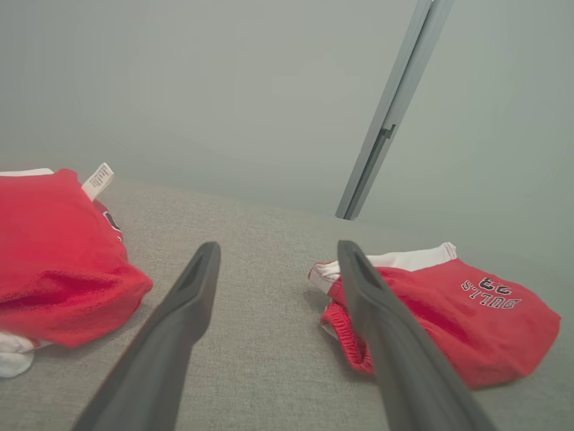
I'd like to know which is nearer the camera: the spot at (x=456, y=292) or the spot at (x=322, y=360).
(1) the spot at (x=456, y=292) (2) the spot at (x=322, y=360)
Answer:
2
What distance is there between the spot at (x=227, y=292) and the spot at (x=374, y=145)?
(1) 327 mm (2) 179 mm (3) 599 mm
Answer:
3
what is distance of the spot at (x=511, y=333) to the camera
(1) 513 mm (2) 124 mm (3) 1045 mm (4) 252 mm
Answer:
4
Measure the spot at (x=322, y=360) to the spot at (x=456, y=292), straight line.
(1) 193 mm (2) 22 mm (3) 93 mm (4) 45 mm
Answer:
1
